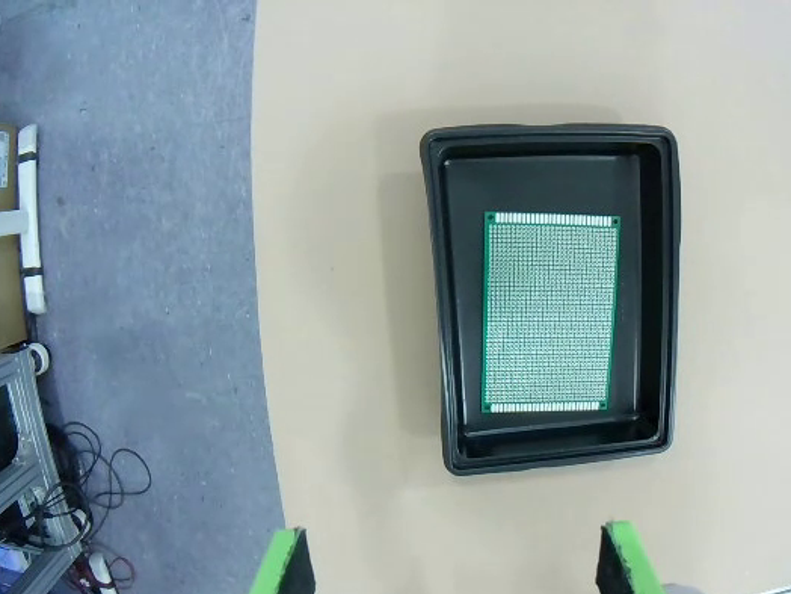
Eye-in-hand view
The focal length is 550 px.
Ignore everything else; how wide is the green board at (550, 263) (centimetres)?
8.0 cm

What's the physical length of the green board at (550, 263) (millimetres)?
119 mm

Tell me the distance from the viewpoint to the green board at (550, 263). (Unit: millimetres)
306 mm

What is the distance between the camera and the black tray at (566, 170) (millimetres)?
290 mm

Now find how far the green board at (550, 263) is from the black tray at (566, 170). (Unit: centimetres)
5.5 cm

